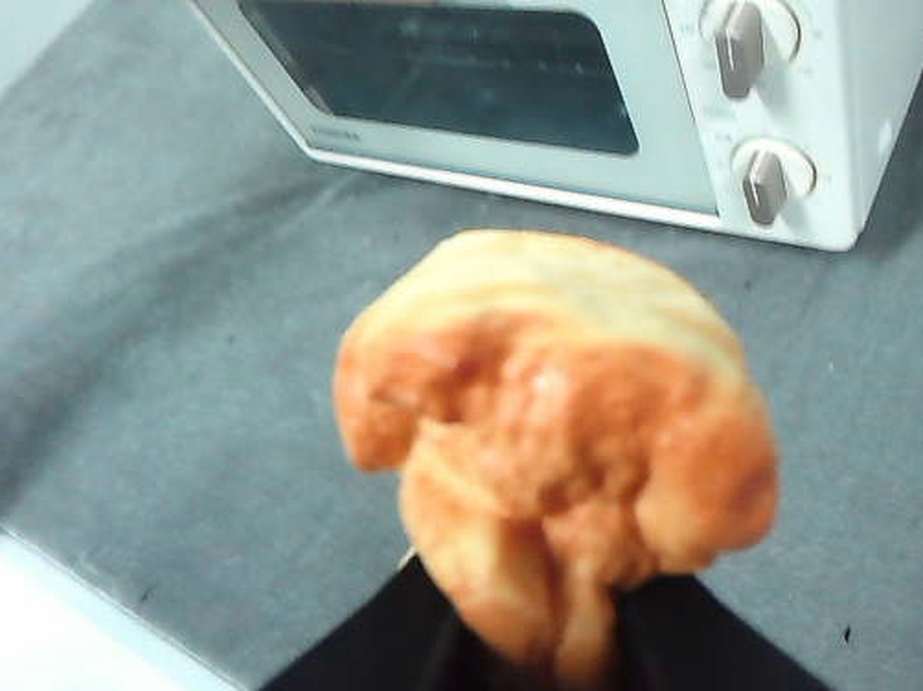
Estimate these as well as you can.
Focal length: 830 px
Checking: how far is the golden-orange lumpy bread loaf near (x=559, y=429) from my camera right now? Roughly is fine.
Its depth is about 8 cm.
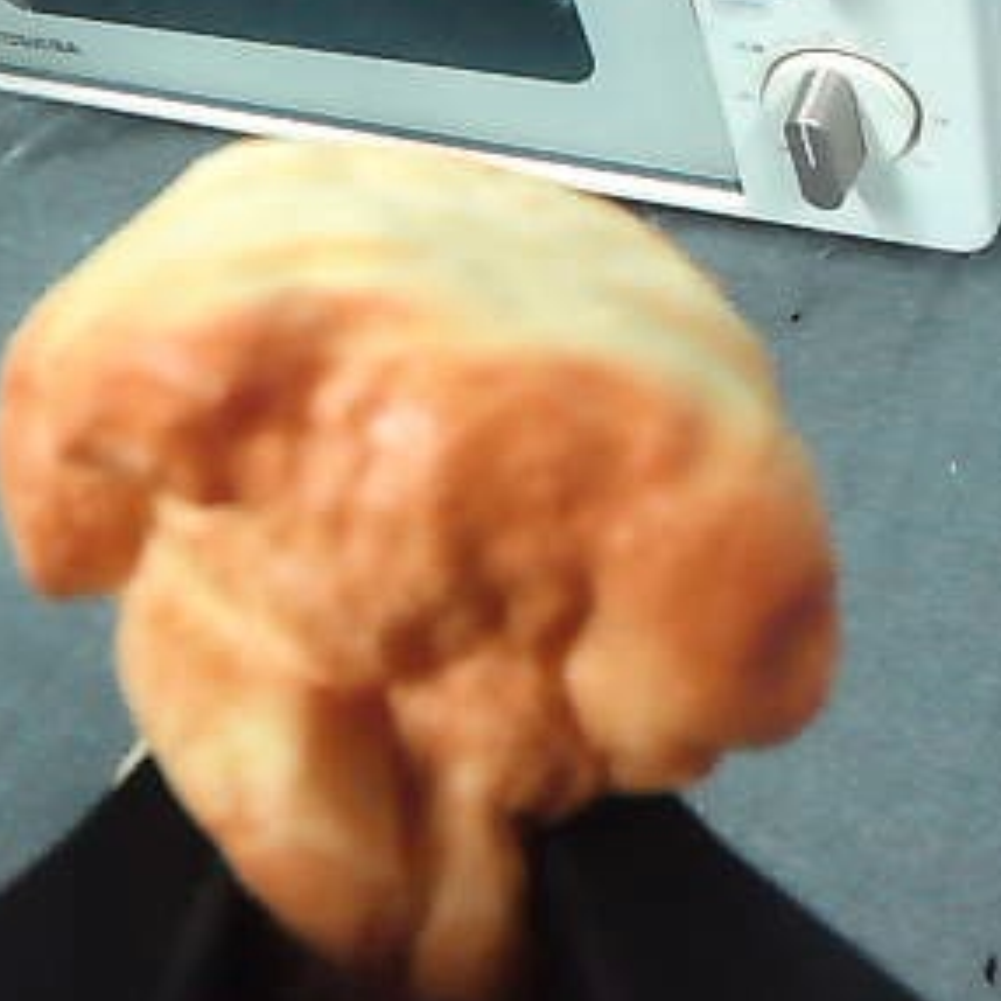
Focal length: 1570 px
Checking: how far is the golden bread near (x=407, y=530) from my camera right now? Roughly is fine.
Its depth is about 8 cm.
